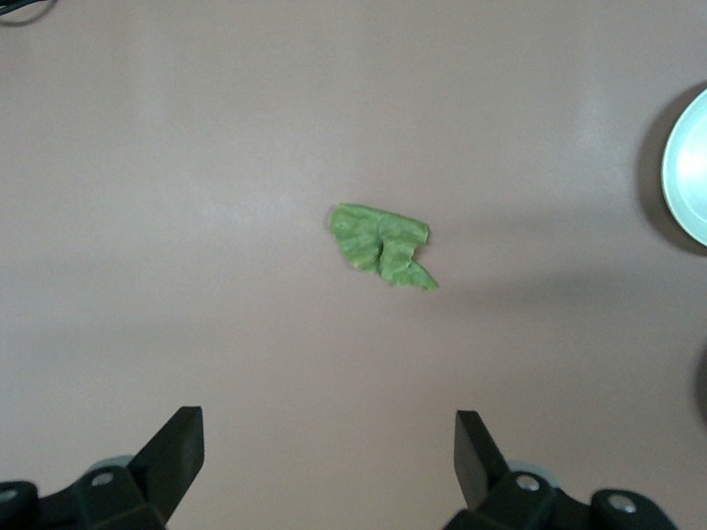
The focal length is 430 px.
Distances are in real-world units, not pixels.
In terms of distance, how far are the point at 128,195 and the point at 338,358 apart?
335 mm

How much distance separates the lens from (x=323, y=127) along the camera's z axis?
19.95 inches

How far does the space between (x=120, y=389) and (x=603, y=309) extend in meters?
0.627

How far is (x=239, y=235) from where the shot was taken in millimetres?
533

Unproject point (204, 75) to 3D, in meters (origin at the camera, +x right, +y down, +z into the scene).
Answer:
(-0.182, -0.233, 0.510)

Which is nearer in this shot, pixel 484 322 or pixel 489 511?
pixel 489 511

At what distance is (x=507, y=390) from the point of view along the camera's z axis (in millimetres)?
530

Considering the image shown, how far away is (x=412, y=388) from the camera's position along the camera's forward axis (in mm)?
540

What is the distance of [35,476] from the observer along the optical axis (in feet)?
1.980

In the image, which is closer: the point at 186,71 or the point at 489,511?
the point at 489,511

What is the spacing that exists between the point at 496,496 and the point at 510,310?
44.3 centimetres

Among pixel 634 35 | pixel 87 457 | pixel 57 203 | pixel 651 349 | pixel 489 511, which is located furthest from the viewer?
pixel 87 457

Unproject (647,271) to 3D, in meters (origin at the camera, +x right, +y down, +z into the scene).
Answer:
(0.341, 0.002, 0.497)

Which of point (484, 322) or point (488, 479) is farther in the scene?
point (484, 322)

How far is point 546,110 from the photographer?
0.483 metres

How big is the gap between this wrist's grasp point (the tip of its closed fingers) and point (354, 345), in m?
0.376

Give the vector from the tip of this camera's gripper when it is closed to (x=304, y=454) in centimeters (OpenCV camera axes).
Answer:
(-5.9, 18.2, 40.0)

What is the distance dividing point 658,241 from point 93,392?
0.742m

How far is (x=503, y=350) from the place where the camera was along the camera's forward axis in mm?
524

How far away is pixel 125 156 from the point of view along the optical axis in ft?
1.742

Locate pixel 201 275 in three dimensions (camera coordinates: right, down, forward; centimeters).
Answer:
(-19.8, 0.7, 54.4)

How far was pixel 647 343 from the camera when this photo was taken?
0.508 m

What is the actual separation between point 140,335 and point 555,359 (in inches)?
20.82

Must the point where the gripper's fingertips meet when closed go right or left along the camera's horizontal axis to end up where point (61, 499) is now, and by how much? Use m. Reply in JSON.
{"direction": "left", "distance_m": 0.064}

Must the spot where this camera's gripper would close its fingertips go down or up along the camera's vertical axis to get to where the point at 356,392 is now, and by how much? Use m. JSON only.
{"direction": "down", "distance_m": 0.095}

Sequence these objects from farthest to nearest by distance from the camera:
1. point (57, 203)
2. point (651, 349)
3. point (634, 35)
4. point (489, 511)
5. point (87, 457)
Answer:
1. point (87, 457)
2. point (57, 203)
3. point (651, 349)
4. point (634, 35)
5. point (489, 511)

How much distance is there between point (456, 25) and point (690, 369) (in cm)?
48.9
